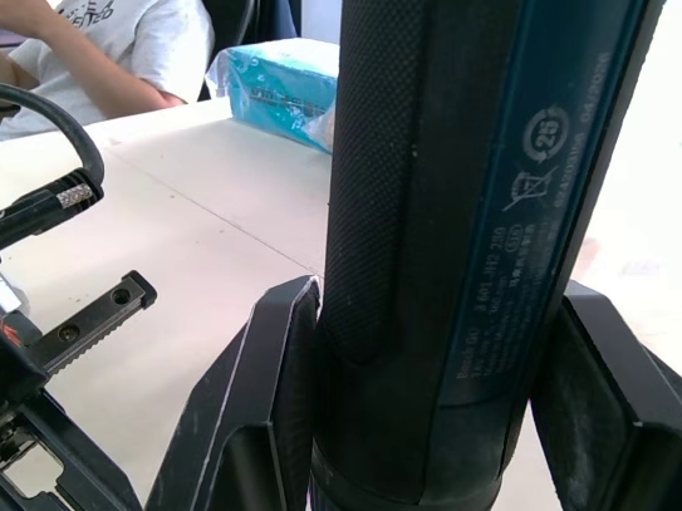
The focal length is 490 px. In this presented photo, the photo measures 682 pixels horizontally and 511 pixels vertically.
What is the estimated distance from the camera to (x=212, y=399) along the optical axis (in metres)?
0.062

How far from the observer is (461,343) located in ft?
0.213

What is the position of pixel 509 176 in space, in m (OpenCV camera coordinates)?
(0.019, -0.009, 0.056)

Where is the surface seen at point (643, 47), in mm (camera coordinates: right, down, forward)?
(34, -24, 55)

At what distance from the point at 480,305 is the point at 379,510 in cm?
4.1

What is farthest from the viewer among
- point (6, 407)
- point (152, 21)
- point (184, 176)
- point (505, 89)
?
point (152, 21)

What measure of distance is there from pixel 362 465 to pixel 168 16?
1060 mm

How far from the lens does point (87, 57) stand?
847 mm

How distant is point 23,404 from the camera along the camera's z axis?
13.9cm

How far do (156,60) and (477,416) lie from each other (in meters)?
0.996

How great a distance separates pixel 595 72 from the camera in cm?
5.4

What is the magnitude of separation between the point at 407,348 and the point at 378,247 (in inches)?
0.57

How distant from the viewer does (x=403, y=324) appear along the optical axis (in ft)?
0.216

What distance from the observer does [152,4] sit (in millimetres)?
964

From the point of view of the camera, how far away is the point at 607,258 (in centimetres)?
38.0

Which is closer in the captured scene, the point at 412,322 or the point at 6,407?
the point at 412,322

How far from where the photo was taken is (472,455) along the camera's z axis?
0.245 feet

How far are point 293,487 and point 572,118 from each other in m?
0.059

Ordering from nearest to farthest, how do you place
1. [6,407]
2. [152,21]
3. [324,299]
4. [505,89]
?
[505,89], [324,299], [6,407], [152,21]

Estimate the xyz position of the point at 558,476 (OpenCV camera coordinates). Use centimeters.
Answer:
(3.2, 3.3, 7.1)

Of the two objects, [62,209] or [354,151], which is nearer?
[354,151]
